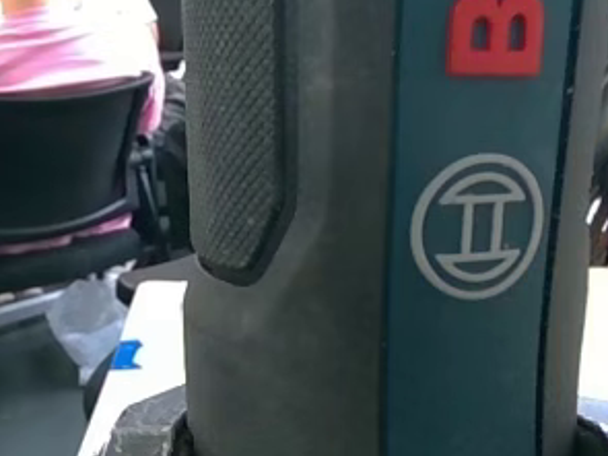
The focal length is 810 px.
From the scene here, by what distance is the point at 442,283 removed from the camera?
0.204ft

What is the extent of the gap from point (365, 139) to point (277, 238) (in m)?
0.010

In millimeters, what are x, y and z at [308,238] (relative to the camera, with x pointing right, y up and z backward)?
(0, -1, -62)

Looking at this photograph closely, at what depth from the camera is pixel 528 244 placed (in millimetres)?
64

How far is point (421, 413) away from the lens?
0.210 feet

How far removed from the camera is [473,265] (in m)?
0.062

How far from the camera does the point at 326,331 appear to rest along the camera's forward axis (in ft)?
0.207

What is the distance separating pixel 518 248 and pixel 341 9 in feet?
0.074

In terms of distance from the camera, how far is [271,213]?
64 millimetres

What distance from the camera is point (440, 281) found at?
0.204 feet

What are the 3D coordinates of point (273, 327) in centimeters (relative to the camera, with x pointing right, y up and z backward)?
(-0.3, -0.8, -6.5)

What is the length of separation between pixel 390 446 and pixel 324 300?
1.3 cm

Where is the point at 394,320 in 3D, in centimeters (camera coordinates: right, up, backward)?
(0.7, -0.7, -6.2)

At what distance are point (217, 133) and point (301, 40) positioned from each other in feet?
0.035

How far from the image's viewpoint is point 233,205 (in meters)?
0.066

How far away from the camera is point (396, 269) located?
0.202ft
